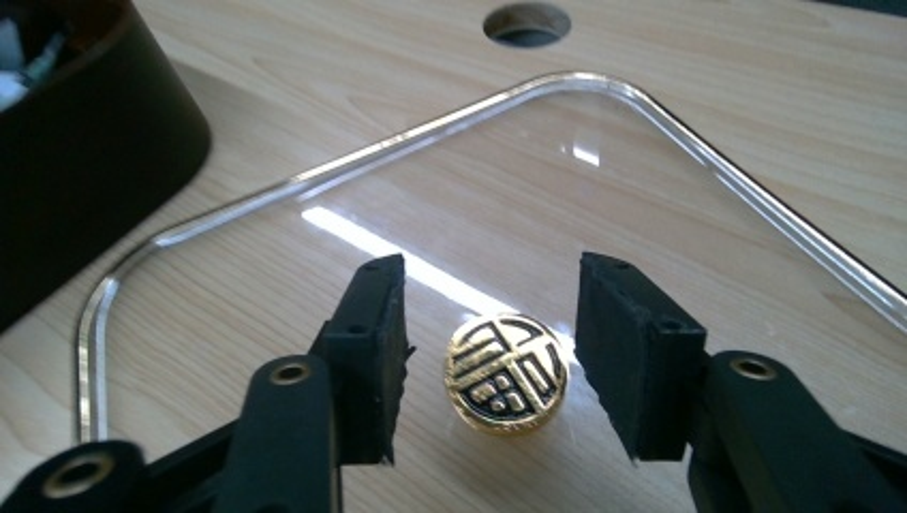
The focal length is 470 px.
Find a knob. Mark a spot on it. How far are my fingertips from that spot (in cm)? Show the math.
Where the fingertips would meet: pixel (489, 283), depth ≈ 11.2 cm
Knob: pixel (505, 370), depth ≈ 12.5 cm
Forward = object depth - fingertip depth = 12.5 - 11.2 = 1.3 cm
Right of the fingertips ≈ 0.5 cm
Down from the fingertips ≈ 2.4 cm
Straight-line distance = √(forward² + right² + down²) = √(1.3² + 0.5² + 2.4²) = 2.8 cm
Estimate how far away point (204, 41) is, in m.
0.28
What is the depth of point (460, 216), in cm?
18.9
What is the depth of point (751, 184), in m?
0.18
